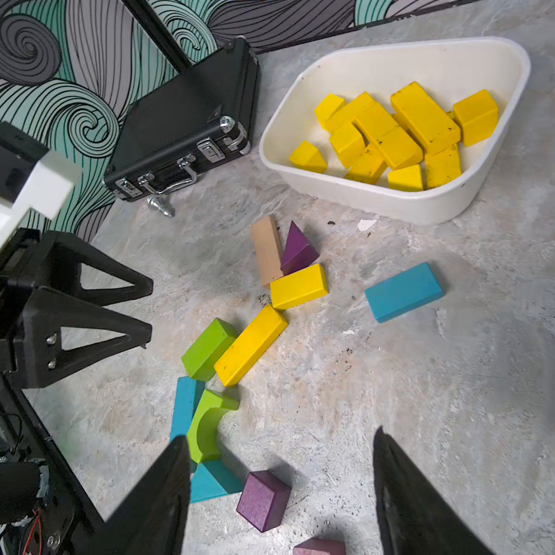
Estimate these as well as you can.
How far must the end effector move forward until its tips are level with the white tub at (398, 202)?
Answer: about 20.3 cm
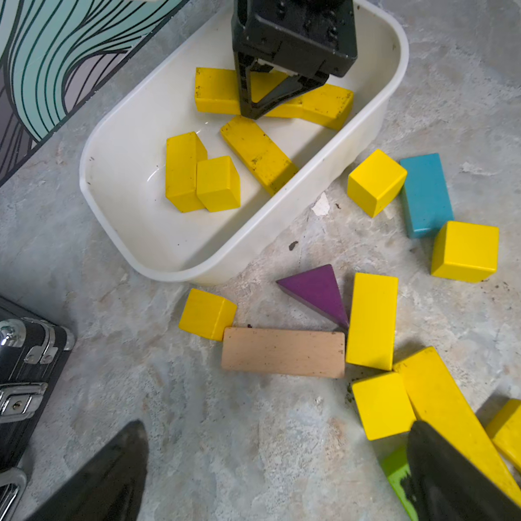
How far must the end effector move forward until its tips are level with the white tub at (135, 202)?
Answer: about 20.7 cm
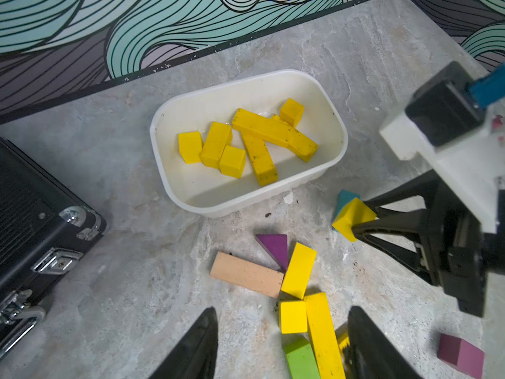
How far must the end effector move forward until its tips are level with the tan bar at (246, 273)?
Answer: about 13.4 cm
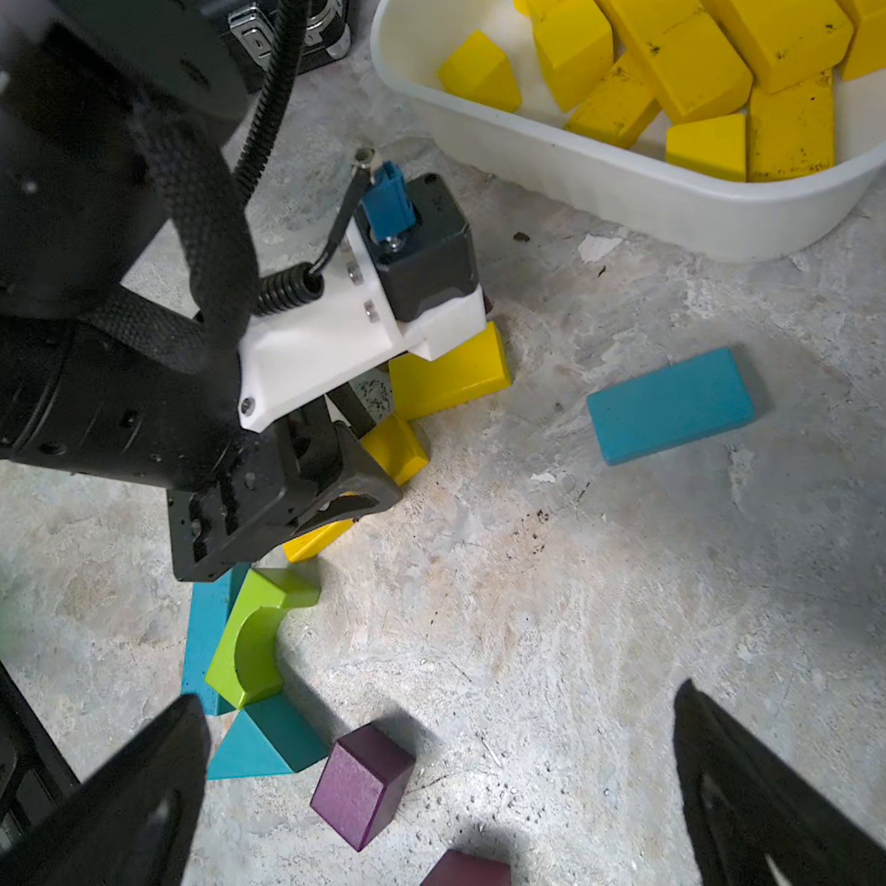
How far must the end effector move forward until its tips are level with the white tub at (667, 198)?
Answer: about 14.5 cm
